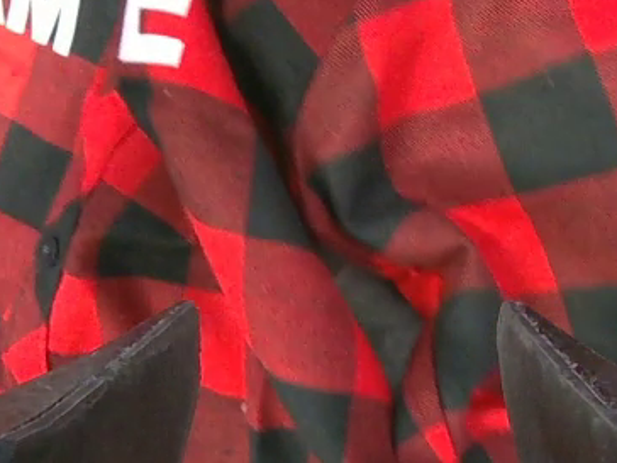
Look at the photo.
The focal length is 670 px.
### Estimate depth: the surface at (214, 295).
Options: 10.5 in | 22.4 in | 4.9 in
10.5 in

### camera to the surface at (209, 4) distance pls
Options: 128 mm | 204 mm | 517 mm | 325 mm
204 mm

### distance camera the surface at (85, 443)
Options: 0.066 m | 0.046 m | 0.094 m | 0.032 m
0.094 m

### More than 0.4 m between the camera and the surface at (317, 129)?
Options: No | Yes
No

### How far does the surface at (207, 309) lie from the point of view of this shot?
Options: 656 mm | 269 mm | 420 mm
269 mm

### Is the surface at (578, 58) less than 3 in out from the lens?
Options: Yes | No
No

